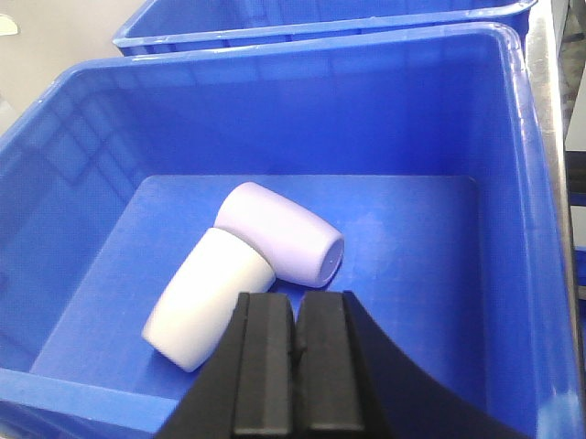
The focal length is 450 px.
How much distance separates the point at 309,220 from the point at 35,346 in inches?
10.87

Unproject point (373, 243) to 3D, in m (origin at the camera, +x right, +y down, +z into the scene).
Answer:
(0.077, 0.038, 0.423)

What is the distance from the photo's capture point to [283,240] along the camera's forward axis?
0.378 m

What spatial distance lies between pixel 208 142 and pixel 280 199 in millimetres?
138

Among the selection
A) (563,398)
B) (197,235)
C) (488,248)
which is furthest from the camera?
(197,235)

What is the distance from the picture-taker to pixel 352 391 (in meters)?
0.073

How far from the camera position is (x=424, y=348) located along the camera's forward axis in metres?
0.345

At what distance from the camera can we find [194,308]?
35.5 cm

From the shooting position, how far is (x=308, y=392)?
0.072 meters

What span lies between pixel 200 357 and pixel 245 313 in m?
0.283

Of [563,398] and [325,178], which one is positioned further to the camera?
[325,178]

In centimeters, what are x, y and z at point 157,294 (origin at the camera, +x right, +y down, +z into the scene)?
(-12.9, 8.9, 44.2)

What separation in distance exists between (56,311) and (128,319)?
0.076m

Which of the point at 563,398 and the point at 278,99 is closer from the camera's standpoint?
the point at 563,398

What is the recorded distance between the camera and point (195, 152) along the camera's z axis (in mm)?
513

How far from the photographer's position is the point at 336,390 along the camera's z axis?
0.073 m

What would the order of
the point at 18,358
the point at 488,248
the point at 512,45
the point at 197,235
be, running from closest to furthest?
the point at 512,45 → the point at 488,248 → the point at 18,358 → the point at 197,235

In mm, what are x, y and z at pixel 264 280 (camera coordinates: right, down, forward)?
(-22, 65, 376)

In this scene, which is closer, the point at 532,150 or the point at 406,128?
the point at 532,150

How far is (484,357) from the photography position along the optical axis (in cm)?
33.0

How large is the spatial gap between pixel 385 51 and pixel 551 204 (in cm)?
19.6

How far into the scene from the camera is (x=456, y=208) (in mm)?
426

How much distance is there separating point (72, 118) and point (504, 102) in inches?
15.35
